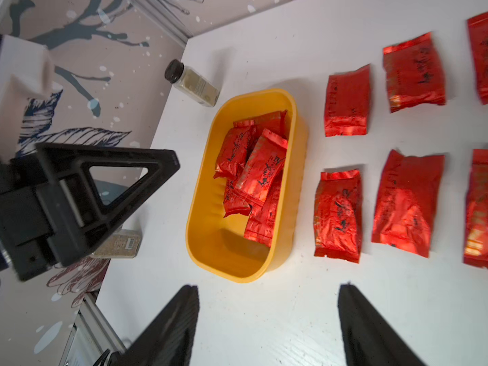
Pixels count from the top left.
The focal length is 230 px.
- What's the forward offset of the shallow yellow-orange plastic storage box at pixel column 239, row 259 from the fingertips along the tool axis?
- around 184 millimeters
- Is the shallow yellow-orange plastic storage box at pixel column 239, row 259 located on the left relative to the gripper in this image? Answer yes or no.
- yes
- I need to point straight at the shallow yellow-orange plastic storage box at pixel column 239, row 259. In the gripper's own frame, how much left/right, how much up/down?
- 42 millimeters left, 180 millimeters down
